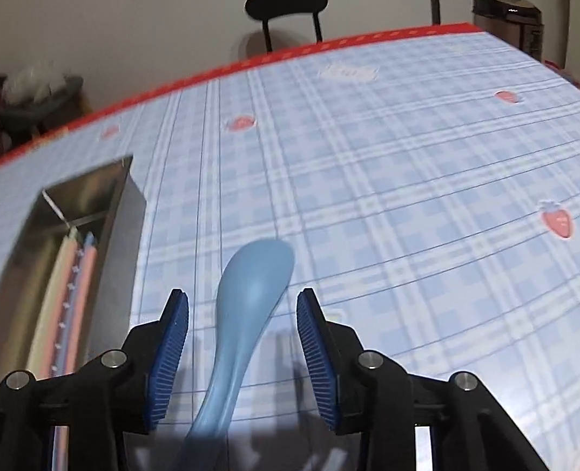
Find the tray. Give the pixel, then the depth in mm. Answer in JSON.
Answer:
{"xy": [121, 231], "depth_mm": 182}

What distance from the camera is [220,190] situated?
0.233 m

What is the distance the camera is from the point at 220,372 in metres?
0.138

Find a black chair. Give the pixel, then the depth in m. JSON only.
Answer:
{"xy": [289, 4], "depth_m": 0.780}

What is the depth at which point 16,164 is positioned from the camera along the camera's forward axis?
370mm

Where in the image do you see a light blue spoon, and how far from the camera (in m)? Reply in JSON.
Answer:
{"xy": [248, 312], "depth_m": 0.151}

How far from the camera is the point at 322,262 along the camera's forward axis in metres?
0.179

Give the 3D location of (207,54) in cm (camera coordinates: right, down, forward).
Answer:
(-27.2, -63.3, 101.0)

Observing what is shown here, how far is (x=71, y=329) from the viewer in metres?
0.165

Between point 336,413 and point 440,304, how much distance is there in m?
0.102

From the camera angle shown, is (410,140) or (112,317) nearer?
(112,317)

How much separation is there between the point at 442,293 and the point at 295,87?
0.257m

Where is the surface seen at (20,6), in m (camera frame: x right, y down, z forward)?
(-0.917, -0.807, 0.658)

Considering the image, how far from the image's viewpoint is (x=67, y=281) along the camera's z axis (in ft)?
0.641

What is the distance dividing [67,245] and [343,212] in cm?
20.7

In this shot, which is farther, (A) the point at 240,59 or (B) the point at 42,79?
(A) the point at 240,59

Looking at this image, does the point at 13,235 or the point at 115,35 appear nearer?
the point at 13,235

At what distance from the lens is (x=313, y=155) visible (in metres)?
0.241

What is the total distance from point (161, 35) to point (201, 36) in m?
0.138

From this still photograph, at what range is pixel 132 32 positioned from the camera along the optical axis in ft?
2.898
